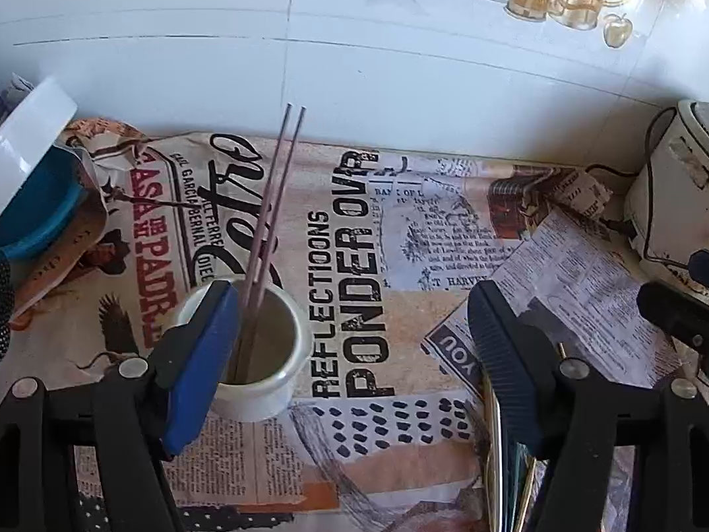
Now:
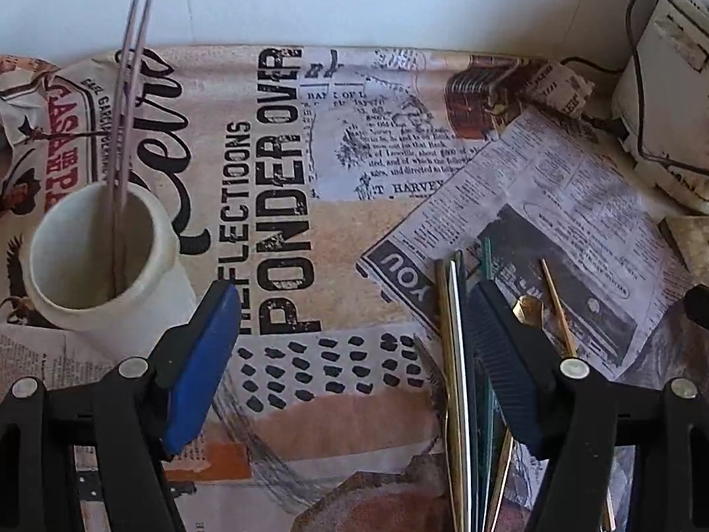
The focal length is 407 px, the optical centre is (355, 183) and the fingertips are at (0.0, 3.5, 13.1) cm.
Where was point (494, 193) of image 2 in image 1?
[525, 288]
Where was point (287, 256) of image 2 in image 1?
[366, 335]
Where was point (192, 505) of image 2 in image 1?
[290, 531]
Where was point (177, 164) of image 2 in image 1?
[265, 246]
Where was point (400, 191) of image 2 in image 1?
[453, 284]
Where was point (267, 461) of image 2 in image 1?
[352, 494]
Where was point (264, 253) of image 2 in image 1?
[348, 332]
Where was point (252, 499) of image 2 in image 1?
[339, 524]
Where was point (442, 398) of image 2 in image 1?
[484, 447]
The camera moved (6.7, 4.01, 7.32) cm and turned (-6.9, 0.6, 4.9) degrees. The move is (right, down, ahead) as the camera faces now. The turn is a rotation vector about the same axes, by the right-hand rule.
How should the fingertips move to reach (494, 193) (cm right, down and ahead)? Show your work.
In image 1: (525, 288)
Lens distortion: too large to triangulate
Depth by eye ≈ 36.0 cm
Right of the camera ≈ 12.8 cm
Down from the camera ≈ 0.9 cm
From the fingertips = (right, down, depth) - fingertips = (12.8, 0.9, 36.0) - (0.0, 3.5, 13.1) = (12.8, -2.6, 22.9) cm
Between the fingers? no
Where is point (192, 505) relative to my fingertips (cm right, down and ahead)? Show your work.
In image 1: (290, 531)
Lens distortion: too large to triangulate
Depth by eye ≈ 17.0 cm
Right of the camera ≈ -9.7 cm
Down from the camera ≈ 19.2 cm
From the fingertips = (right, down, depth) - fingertips = (-9.7, 19.2, 17.0) - (0.0, 3.5, 13.1) = (-9.7, 15.7, 3.9) cm
Between the fingers? no
